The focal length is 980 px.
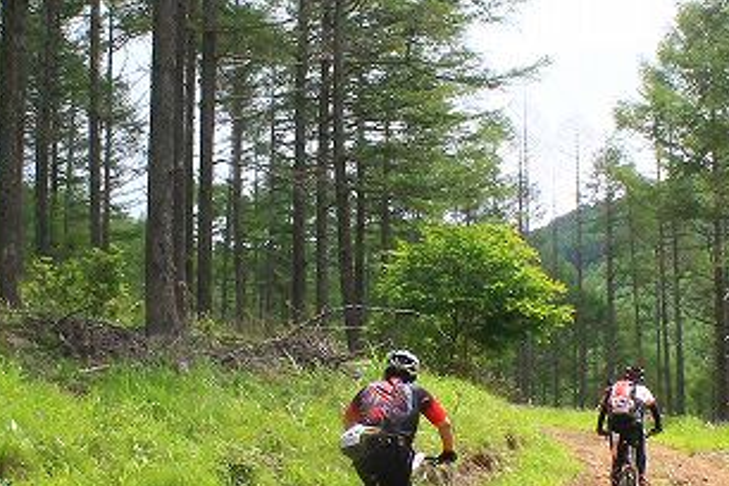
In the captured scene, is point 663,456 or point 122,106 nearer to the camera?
point 663,456

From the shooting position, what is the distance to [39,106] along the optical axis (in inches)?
1036

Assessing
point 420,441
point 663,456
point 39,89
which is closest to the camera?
point 420,441

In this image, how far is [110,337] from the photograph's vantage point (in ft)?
40.8

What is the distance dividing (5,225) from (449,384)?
8.09 meters

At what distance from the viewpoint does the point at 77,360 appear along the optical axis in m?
11.7

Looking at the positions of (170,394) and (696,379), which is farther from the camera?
(696,379)

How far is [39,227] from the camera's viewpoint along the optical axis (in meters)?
25.6

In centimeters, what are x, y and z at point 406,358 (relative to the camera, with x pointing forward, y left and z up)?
(802, -34, -94)

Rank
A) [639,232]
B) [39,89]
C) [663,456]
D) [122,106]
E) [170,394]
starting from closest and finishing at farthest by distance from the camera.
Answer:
[170,394] → [663,456] → [39,89] → [122,106] → [639,232]

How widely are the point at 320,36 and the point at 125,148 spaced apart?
68.4 ft

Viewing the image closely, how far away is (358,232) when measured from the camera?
2774 centimetres

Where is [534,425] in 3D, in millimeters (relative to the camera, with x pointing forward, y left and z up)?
(19178, -3302, -3545)

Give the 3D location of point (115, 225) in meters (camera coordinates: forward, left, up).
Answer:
(45.85, 11.68, 0.83)

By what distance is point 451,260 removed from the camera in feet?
75.1

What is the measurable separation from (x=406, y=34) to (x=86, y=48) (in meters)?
11.3

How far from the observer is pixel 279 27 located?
2147 cm

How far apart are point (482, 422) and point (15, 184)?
845 cm

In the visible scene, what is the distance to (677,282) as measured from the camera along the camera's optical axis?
47741mm

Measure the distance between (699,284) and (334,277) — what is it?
70.1 ft

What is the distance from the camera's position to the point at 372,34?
24.6 metres

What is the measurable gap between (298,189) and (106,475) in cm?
1577

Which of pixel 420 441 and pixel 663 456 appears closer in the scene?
pixel 420 441
